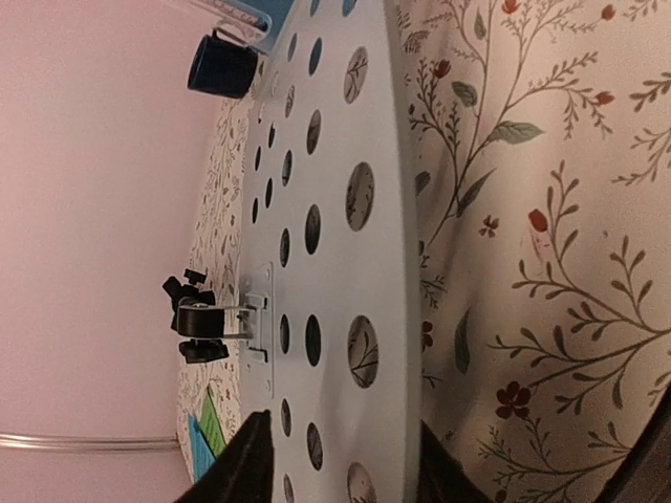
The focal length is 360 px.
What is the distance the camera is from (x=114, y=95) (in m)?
0.549

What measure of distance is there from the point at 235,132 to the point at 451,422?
19.29 inches

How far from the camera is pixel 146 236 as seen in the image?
2.161 ft

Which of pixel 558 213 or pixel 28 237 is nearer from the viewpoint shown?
pixel 558 213

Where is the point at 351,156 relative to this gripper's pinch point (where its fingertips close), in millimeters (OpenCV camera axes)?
(6, -82, 22)

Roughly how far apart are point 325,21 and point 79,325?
767 millimetres

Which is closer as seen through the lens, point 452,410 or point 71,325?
point 452,410

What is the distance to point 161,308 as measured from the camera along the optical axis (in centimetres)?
71.4

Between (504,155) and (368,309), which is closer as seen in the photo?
(368,309)

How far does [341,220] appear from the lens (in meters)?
0.120

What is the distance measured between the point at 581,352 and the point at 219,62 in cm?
51.6

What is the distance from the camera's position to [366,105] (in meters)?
0.108

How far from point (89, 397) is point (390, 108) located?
91.6cm

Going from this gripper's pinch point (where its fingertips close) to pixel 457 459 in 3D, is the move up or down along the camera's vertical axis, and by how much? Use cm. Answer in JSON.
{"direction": "down", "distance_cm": 5.6}

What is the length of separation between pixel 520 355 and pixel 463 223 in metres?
0.070

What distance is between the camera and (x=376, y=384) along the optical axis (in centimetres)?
8.9

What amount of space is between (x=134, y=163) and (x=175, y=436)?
705 millimetres

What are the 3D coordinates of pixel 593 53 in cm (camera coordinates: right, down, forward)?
(11.3, -8.3, 11.0)

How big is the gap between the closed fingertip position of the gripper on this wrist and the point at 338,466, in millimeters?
29

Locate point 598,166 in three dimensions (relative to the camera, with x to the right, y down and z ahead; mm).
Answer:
(106, -32, 113)

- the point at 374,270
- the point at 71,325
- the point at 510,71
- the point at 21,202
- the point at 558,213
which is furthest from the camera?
the point at 71,325

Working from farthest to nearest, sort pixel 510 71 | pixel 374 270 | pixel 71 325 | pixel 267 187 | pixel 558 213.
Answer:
pixel 71 325, pixel 267 187, pixel 510 71, pixel 558 213, pixel 374 270

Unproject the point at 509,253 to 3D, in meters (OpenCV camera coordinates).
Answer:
(0.079, 0.003, 0.147)

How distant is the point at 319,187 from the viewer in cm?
14.2

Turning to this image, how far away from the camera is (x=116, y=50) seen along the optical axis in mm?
522

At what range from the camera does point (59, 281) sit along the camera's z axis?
582 millimetres

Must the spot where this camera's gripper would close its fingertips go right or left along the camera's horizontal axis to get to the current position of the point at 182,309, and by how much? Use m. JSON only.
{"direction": "left", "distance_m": 0.097}
